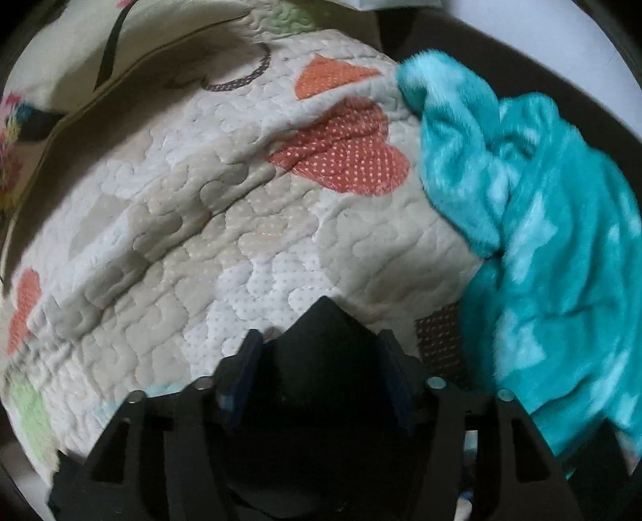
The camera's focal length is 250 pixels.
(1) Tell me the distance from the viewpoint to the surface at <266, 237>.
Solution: 139 millimetres
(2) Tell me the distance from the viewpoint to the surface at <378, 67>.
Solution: 194 millimetres
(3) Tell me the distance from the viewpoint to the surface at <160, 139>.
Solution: 142 millimetres
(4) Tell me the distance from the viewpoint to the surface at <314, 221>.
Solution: 144 millimetres
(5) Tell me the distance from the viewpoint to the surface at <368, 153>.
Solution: 157 millimetres
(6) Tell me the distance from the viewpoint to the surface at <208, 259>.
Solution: 132 millimetres
